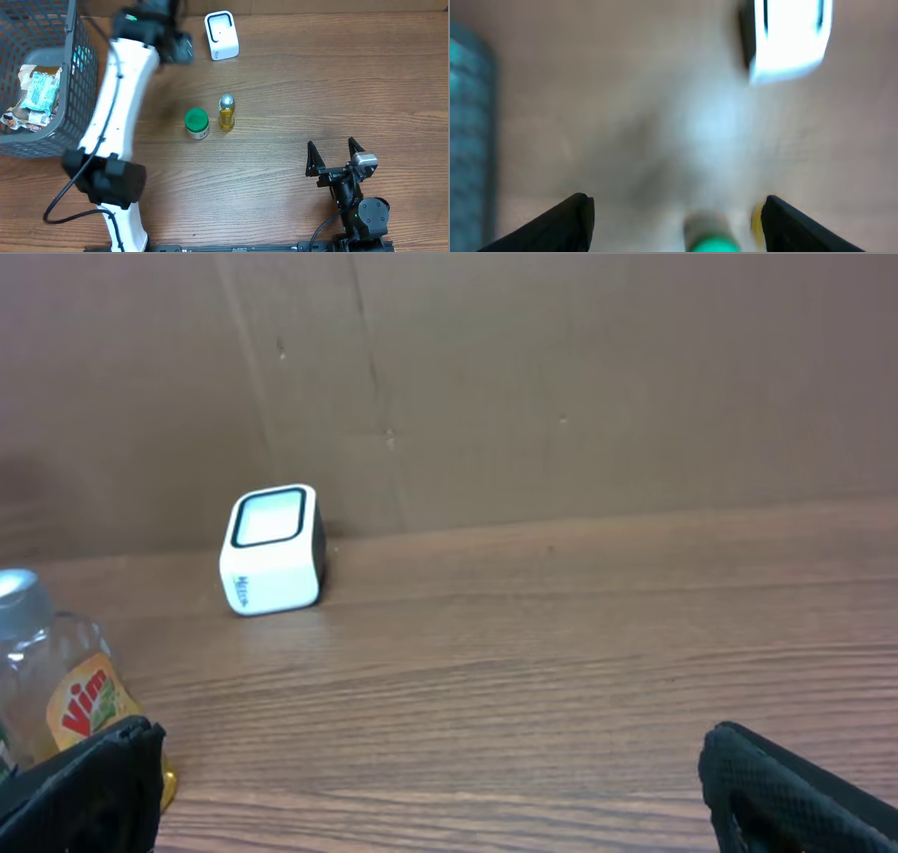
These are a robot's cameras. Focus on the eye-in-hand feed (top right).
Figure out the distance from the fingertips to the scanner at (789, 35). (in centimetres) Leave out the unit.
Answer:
25.7
